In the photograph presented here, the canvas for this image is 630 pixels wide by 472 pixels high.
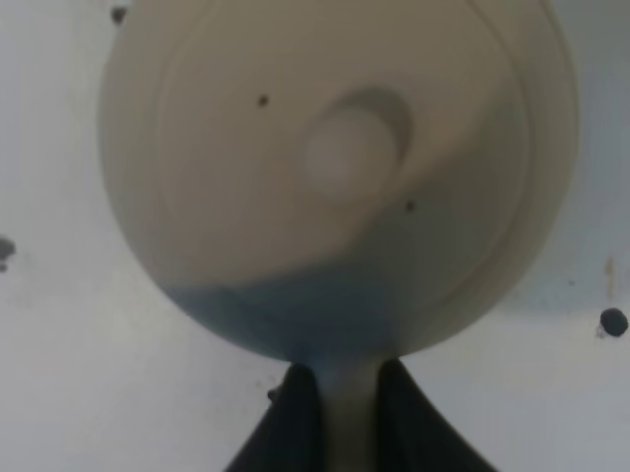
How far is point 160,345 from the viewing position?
17.2 cm

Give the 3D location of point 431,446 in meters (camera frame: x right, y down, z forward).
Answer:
(0.016, 0.029, 0.084)

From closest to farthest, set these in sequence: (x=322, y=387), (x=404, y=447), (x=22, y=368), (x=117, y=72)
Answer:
(x=404, y=447), (x=322, y=387), (x=117, y=72), (x=22, y=368)

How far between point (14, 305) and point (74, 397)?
0.105 feet

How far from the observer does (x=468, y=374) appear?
172mm

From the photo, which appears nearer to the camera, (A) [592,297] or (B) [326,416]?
(B) [326,416]

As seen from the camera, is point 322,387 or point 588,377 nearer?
point 322,387

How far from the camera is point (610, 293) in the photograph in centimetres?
16.4

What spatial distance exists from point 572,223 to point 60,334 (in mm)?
144

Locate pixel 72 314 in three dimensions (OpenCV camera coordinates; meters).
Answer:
(-0.069, 0.022, 0.171)

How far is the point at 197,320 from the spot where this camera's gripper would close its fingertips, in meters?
0.058

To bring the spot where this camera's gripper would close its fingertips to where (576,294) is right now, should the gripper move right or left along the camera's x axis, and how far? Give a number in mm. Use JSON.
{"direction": "right", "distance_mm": 68}

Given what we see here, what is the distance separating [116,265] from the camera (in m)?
0.166

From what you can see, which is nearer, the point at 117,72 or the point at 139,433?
the point at 117,72

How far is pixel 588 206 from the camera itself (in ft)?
0.511

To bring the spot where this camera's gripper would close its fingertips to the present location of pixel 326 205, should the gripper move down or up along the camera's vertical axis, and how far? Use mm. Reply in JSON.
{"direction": "up", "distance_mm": 38}

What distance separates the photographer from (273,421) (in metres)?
0.093

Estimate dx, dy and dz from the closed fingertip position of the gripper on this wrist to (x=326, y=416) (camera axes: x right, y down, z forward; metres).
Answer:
(-0.001, 0.002, -0.014)

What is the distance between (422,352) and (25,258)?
113mm

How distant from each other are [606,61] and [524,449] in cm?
11.1

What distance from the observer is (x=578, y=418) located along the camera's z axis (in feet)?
0.576

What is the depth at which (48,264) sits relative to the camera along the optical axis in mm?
167

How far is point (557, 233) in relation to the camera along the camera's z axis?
0.158 meters

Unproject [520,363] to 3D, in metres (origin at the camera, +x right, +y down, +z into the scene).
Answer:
(0.057, 0.036, 0.171)

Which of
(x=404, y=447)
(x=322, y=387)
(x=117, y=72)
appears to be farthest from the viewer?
(x=117, y=72)

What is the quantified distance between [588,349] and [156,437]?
128 mm
